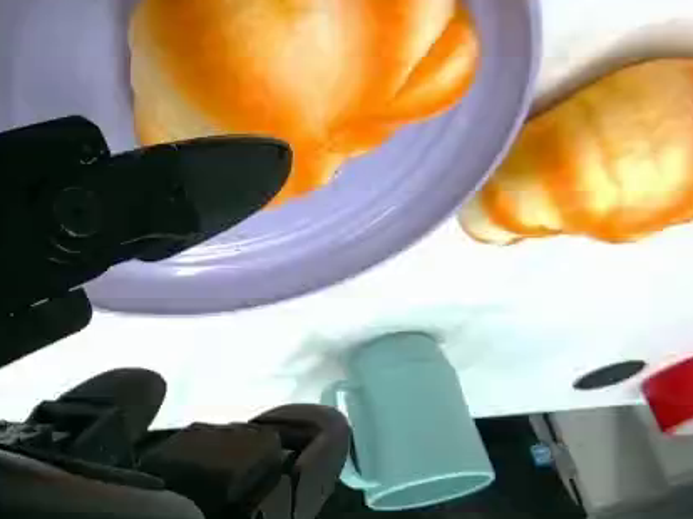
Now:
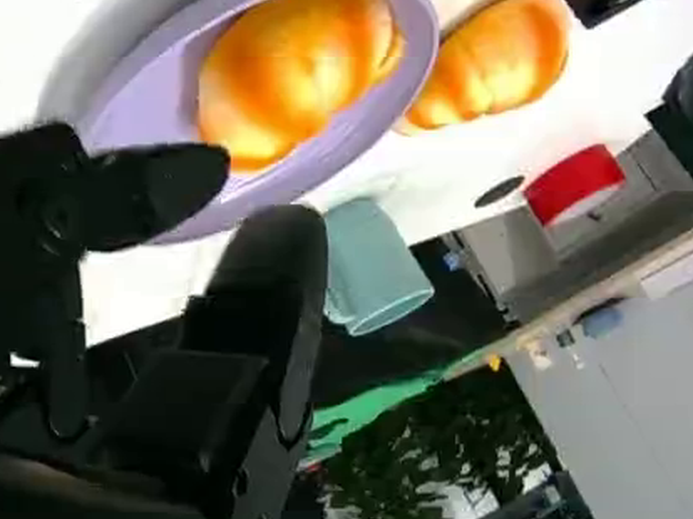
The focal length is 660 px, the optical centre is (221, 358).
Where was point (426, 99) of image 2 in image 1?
[513, 183]
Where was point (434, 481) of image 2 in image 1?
out of view
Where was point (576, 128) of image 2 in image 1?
out of view
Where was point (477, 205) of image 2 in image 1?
[578, 386]
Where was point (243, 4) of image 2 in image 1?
out of view
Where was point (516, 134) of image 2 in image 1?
[643, 299]
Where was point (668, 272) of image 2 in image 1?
out of view
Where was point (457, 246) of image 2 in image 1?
[549, 438]
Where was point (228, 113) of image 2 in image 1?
[154, 86]
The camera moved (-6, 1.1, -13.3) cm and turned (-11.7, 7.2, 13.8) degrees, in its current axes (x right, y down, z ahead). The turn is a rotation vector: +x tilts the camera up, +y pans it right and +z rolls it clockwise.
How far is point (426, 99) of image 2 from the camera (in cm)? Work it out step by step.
Match in image 1: (513, 183)
Lens distortion: small
Without the rotation = (513, 183) rotated by (11.7, -7.2, -13.8) degrees = (372, -19)
Shift in y = -19 - 99 = -118 px
Pixels from centre = -19 - 358 = -377 px
Depth = (focal length · move down - pixels from centre · move ahead) / shift = (660 · 1.1 - (-377) · (-13.3)) / (-118) = (726 - 5014.1) / (-118) = -4288.1 / (-118) = 36.3 cm
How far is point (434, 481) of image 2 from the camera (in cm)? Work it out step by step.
Match in image 1: out of view, so can't triangulate
Depth ≈ 387.1 cm
